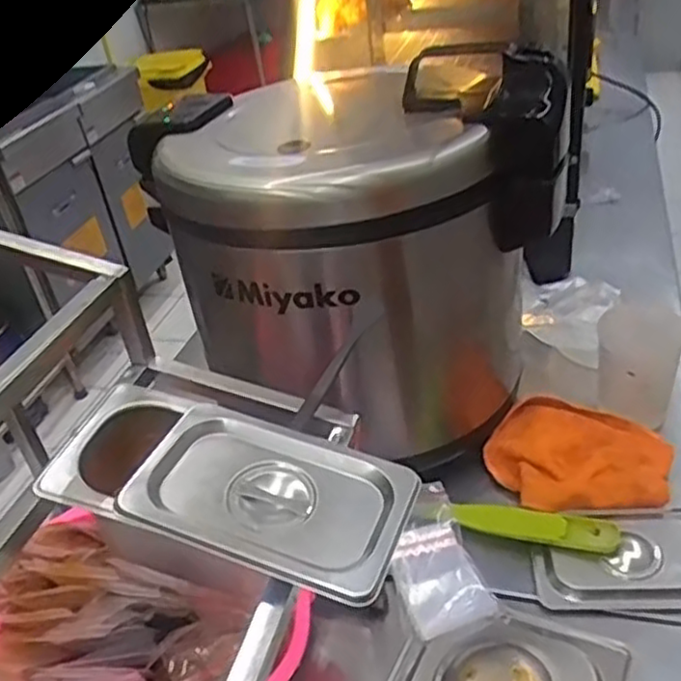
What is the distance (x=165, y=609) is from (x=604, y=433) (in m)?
0.475

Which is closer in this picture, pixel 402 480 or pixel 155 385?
pixel 402 480

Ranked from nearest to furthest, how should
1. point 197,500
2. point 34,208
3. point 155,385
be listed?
point 197,500 < point 155,385 < point 34,208

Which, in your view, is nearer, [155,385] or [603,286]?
[155,385]

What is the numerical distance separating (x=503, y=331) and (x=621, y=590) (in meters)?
0.282

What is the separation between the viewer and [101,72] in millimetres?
2422

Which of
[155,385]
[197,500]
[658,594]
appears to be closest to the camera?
[197,500]

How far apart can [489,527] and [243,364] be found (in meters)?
0.301

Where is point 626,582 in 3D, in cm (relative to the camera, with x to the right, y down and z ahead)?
(25.6, 21.6, 63.8)

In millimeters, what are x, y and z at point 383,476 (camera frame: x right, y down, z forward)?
(28, 89, 466)

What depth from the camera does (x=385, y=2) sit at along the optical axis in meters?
0.944

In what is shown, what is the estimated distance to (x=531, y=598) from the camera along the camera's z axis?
642 mm

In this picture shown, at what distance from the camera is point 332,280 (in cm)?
70.3

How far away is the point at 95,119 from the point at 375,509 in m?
2.195

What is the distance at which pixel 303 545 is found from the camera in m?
0.431

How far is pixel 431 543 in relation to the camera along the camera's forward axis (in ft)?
2.268

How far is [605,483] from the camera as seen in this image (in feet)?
2.258

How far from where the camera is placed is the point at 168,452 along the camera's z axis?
0.472 m

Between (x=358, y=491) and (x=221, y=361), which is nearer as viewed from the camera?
(x=358, y=491)

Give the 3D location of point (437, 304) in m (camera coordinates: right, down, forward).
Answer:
(0.098, -0.037, 0.722)

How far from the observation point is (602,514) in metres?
0.672

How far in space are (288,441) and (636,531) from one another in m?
0.376

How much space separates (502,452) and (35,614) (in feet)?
1.538
